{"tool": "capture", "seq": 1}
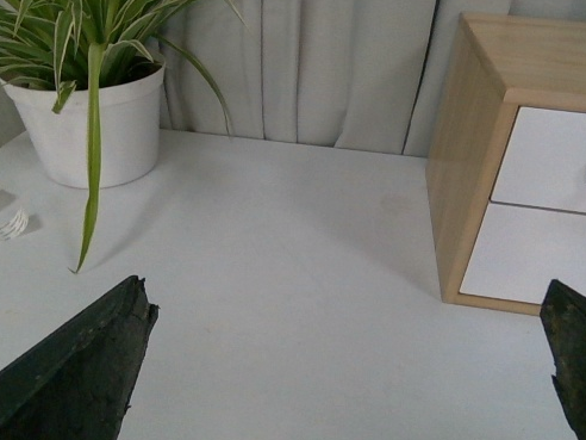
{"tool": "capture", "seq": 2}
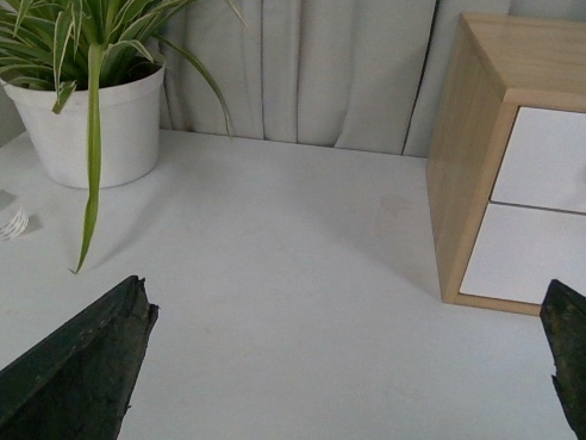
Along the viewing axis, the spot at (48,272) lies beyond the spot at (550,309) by 15 inches.
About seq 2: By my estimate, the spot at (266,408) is 14 inches from the camera.
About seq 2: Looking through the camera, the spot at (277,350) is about 16 inches away.
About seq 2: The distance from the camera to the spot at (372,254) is 20 inches.
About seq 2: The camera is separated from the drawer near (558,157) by 14 inches.
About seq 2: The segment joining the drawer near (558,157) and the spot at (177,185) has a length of 17 inches.
